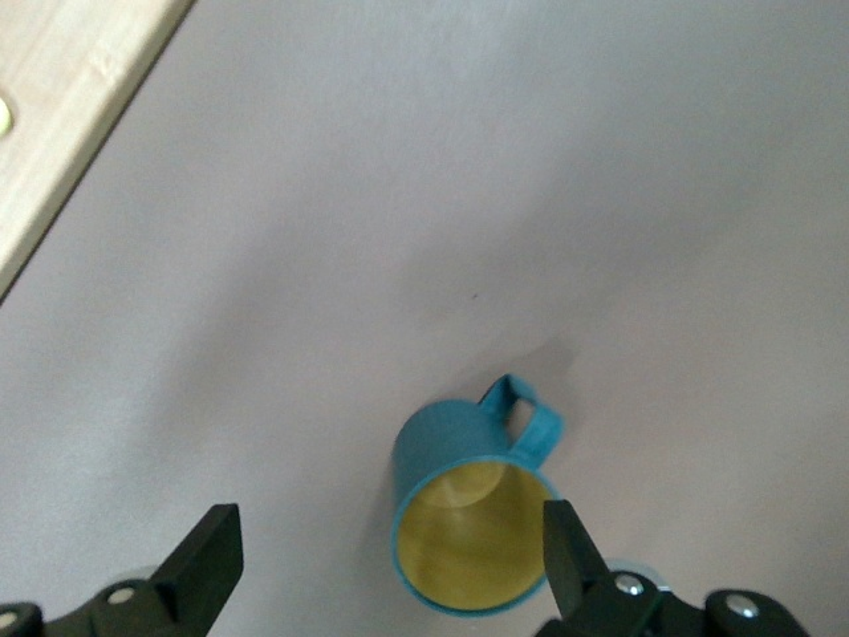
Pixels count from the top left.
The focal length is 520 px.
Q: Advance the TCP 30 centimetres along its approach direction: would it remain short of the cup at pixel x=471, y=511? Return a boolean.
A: false
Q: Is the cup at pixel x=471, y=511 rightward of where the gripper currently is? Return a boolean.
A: true
